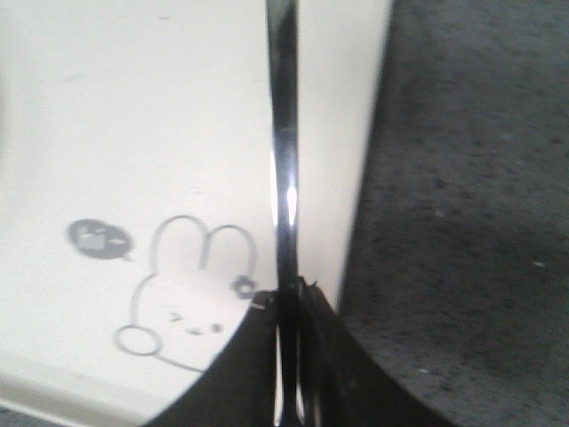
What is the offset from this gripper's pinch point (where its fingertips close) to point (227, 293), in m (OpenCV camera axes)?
(-0.028, 0.010, 0.086)

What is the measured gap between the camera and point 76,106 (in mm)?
209

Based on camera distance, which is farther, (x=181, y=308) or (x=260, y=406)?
(x=181, y=308)

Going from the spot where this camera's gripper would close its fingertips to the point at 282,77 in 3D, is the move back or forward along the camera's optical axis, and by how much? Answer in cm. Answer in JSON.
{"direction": "back", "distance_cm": 1.8}

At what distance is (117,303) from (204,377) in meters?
0.15

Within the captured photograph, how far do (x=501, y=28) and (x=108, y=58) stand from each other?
0.18 meters

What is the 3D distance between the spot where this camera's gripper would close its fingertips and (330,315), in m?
0.02

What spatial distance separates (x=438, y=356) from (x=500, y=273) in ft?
0.15

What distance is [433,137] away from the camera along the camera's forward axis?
0.640 feet

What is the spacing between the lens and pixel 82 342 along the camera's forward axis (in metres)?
0.21

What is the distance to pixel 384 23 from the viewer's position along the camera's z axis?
188mm

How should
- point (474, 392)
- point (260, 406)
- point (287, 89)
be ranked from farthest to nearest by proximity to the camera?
1. point (474, 392)
2. point (287, 89)
3. point (260, 406)

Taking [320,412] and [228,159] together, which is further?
[228,159]

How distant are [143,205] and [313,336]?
0.461 ft

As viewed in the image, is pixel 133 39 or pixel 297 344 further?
pixel 133 39

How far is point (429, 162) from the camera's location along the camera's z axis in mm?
195

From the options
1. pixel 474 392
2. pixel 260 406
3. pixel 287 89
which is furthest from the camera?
pixel 474 392

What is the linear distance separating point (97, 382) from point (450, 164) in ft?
0.63

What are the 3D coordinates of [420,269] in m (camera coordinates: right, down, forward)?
(0.062, 0.029, 0.195)

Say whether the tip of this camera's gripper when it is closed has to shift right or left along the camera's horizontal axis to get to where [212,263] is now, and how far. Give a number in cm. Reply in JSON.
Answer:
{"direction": "left", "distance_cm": 3.5}

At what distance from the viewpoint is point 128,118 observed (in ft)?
0.68

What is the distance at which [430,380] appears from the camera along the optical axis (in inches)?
7.69

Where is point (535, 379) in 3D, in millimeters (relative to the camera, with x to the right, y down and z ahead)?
(110, 76, 191)

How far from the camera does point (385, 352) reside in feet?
0.65

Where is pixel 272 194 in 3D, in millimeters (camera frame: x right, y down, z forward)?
(-4, -4, 201)

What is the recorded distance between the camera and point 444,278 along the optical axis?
0.19m

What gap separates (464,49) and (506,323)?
4.76 inches
